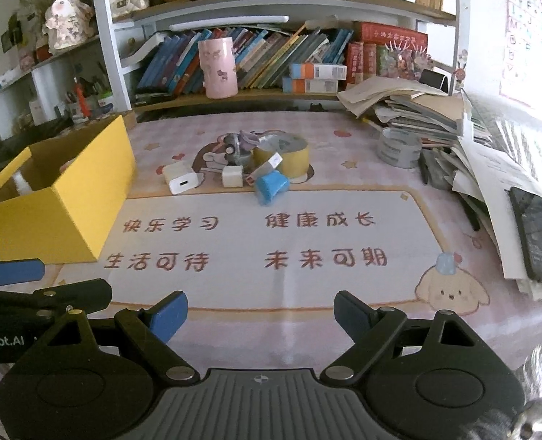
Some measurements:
The distance from the camera to the spot at (246, 361) is 0.206 m.
The camera is separated from the spot at (177, 136) by 0.563 m.
The camera depth at the spot at (396, 139) is 0.455 m.
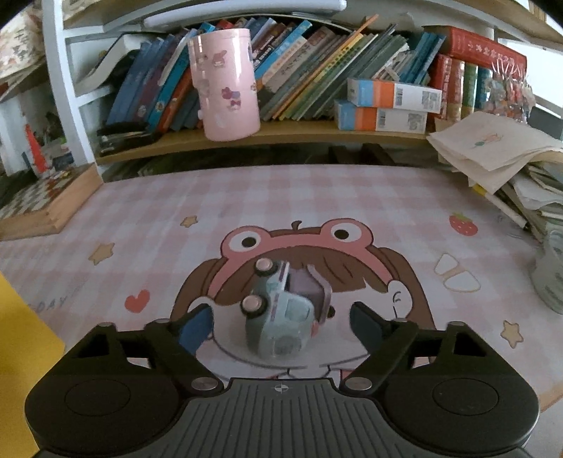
The distance from the camera to the spot at (204, 289) is 0.202 m.
The camera is separated from the spot at (425, 186) by 0.305 m.
The camera depth at the spot at (196, 93) is 0.373 m.
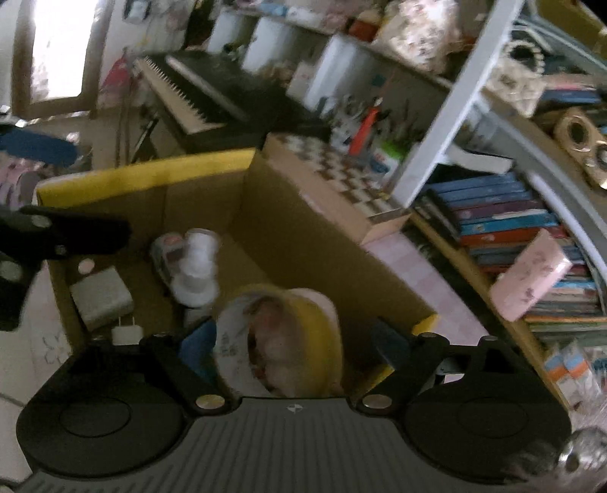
The distance from the camera to the spot at (233, 225) is 0.336 m.
The camera is separated from the spot at (95, 99) by 1.730 m.
The camera depth at the spot at (504, 377) is 0.054 m.
